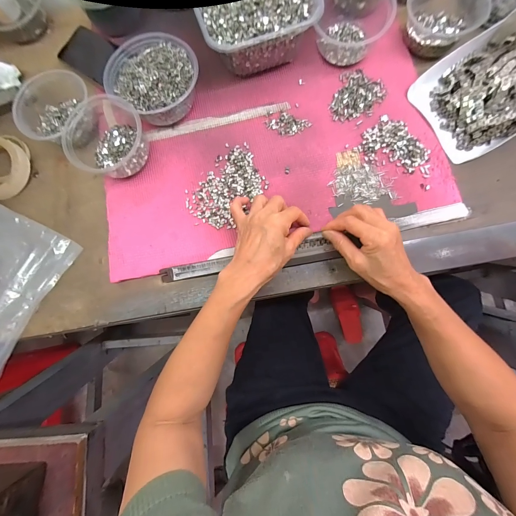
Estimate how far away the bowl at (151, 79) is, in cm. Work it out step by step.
Opposite edges: (103, 78), (198, 78)
Real size ≈ 14.9 cm
Size in the image = 198 - 103 = 95 px
Focal length ≈ 260 px
Depth = focal length * real size / size in the image = 260 * 14.9 / 95 = 40.8 cm
